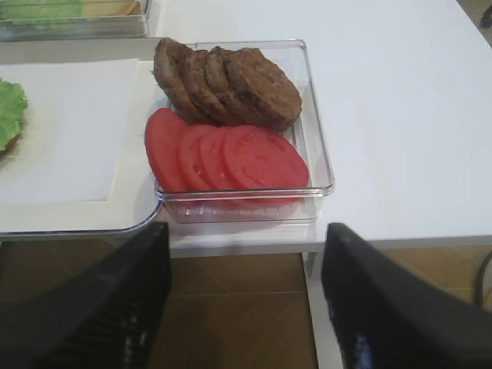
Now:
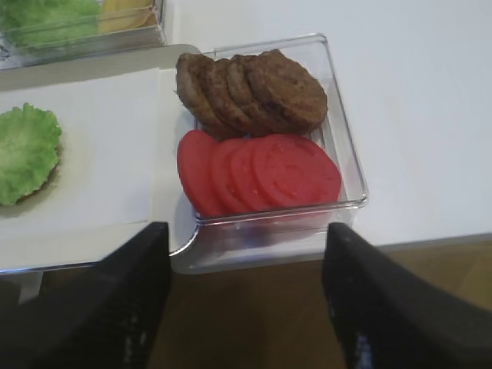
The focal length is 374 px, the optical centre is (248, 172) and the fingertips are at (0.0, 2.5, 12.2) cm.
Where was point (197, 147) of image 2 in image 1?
[168, 127]
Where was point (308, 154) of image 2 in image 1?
[279, 149]
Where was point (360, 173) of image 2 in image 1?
[328, 168]
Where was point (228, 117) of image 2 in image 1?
[202, 102]
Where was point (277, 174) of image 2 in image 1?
[247, 161]
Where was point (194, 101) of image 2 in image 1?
[169, 82]
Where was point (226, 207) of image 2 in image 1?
[191, 186]
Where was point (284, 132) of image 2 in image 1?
[256, 125]
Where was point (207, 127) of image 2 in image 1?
[180, 111]
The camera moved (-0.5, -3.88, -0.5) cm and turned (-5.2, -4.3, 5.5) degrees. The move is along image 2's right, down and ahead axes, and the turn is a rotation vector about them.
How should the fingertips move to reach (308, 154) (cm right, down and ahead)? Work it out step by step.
Same point in image 1: (279, 149)
Lens distortion: small
With the camera's turn undone = (279, 149) rotated by (5.2, 4.3, -5.5) degrees = (304, 110)
Disparity in y = 110 − 154 = -44 px
Pixels from centre = 110 − 172 = -62 px
Depth = (focal length × move down − pixels from centre × move ahead) ÷ disparity = (374 × (-3.88) − (-62) × (-0.5)) ÷ (-44) = (-1451.12 − 31) ÷ (-44) = -1482.12 ÷ (-44) = 33.7 cm
Right of the camera = (x − centre x) × depth ÷ focal length = (308 − 248) × 33.7 ÷ 374 = 5.4 cm
Down from the camera = (y − centre y) × depth ÷ focal length = (154 − 172) × 33.7 ÷ 374 = -1.6 cm
From the fingertips = (right, down, depth) − fingertips = (5.4, -1.6, 33.7) − (0.0, 2.5, 12.2) = (5.4, -4.1, 21.5) cm
Is that point where the fingertips would close? no
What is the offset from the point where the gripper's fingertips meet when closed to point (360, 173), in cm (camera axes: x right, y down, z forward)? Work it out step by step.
Same point in image 1: (328, 168)
Lens distortion: small
With the camera's turn undone = (328, 168) rotated by (5.2, 4.3, -5.5) degrees = (356, 124)
Disparity in y = 124 − 173 = -49 px
Pixels from centre = 124 − 172 = -48 px
Depth = (focal length × move down − pixels from centre × move ahead) ÷ disparity = (374 × (-3.88) − (-48) × (-0.5)) ÷ (-49) = (-1451.12 − 24) ÷ (-49) = -1475.12 ÷ (-49) = 30.1 cm
Right of the camera = (x − centre x) × depth ÷ focal length = (360 − 248) × 30.1 ÷ 374 = 9.0 cm
Down from the camera = (y − centre y) × depth ÷ focal length = (173 − 172) × 30.1 ÷ 374 = 0.1 cm
From the fingertips = (right, down, depth) − fingertips = (9.0, 0.1, 30.1) − (0.0, 2.5, 12.2) = (9.0, -2.4, 17.9) cm
Is that point where the fingertips would close? no
